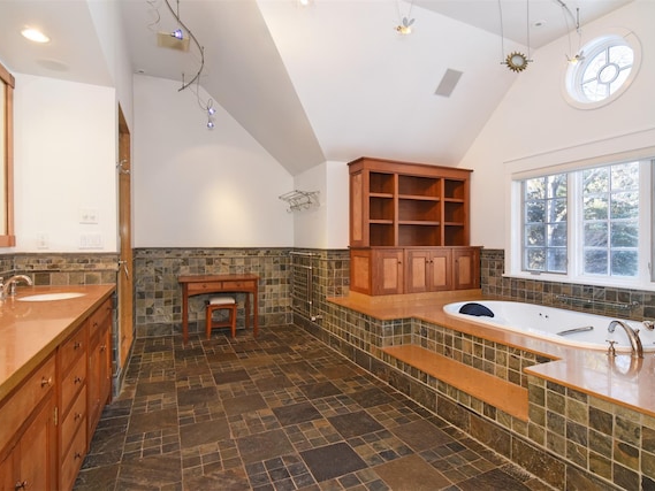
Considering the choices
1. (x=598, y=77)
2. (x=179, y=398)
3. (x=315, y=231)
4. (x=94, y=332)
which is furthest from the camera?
(x=315, y=231)

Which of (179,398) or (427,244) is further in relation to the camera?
(427,244)

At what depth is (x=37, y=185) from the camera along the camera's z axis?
105 inches

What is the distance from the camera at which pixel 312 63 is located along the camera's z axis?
346cm

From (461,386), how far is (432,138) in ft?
10.2

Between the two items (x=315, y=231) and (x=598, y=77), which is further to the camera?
(x=315, y=231)

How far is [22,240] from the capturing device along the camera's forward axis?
265cm

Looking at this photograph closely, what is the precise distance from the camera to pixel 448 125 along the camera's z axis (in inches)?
175

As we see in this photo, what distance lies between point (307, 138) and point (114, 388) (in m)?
3.09

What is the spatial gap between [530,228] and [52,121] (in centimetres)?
470

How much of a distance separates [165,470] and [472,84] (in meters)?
4.45

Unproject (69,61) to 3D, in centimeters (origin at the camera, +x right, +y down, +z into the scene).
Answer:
(-168, -120, 244)

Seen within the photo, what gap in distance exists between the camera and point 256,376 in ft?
11.1

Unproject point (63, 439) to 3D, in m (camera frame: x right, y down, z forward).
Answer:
(-1.14, 0.84, 1.62)

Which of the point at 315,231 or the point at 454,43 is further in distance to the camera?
the point at 315,231

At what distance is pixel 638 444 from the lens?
4.96 feet

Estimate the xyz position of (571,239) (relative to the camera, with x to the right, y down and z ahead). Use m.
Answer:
(2.55, -0.06, 3.77)

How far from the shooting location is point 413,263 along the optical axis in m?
4.38

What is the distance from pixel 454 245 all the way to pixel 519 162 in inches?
52.3

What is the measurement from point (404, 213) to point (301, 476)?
11.8ft

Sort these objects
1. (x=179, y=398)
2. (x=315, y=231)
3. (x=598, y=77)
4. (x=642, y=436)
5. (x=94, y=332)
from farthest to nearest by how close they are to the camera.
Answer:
1. (x=315, y=231)
2. (x=598, y=77)
3. (x=179, y=398)
4. (x=94, y=332)
5. (x=642, y=436)

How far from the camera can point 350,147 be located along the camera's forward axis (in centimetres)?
437

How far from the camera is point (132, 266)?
4539 millimetres
